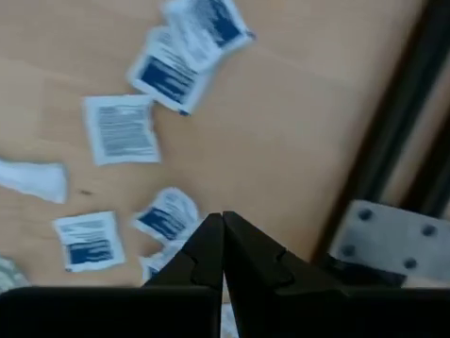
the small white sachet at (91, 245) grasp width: 4.7 cm.
